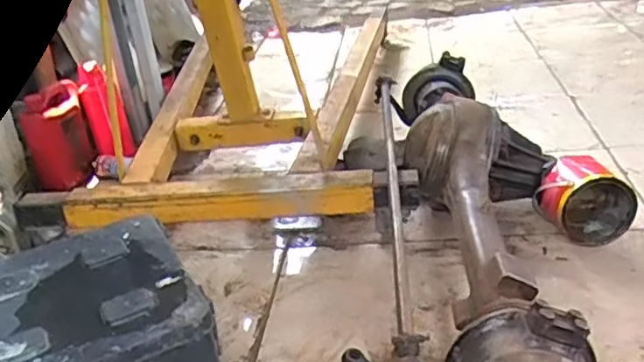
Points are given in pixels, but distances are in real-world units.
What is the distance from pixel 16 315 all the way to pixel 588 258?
105.4cm

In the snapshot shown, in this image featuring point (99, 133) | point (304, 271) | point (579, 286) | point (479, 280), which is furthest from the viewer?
point (99, 133)

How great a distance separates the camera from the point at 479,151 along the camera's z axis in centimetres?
133.4

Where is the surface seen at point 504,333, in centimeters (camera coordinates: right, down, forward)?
(23.4, 19.5, 81.2)

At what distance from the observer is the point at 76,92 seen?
179.5 cm

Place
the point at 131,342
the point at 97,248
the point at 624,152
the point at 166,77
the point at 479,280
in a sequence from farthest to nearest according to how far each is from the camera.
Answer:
the point at 166,77, the point at 624,152, the point at 97,248, the point at 479,280, the point at 131,342

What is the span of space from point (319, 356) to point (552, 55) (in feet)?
5.397

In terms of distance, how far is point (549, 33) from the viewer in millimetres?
2511

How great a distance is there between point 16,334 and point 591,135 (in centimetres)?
151.5

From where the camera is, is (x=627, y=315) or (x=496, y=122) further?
(x=496, y=122)

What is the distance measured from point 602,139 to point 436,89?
48.7 centimetres

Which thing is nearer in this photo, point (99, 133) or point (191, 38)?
point (99, 133)

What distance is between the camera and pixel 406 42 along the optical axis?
274.6 centimetres

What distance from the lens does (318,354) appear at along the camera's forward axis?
1.147 metres

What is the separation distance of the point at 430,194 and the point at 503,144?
0.190 meters

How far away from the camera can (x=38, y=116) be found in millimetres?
1688

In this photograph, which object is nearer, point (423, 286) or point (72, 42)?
point (423, 286)

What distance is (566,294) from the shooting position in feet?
3.976

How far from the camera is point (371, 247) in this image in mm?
1438

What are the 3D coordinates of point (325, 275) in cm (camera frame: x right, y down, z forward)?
(0.7, 20.2, 134.8)

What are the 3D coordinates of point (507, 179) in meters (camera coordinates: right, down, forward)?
(0.415, -0.003, 1.418)

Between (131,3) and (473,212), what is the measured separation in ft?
3.794

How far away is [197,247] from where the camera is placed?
150.5cm
